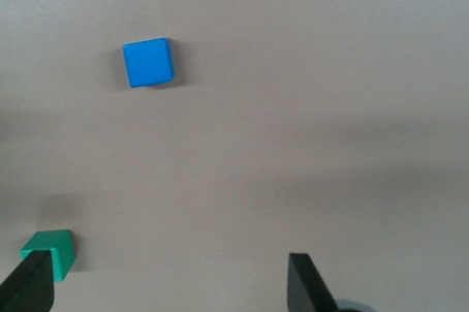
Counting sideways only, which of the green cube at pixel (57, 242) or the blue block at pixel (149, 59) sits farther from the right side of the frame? the green cube
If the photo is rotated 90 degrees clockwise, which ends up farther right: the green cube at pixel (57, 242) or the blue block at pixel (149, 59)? the blue block
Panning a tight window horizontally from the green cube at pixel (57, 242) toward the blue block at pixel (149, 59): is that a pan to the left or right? right
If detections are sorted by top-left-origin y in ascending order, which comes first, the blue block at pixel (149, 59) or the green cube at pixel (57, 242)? the blue block
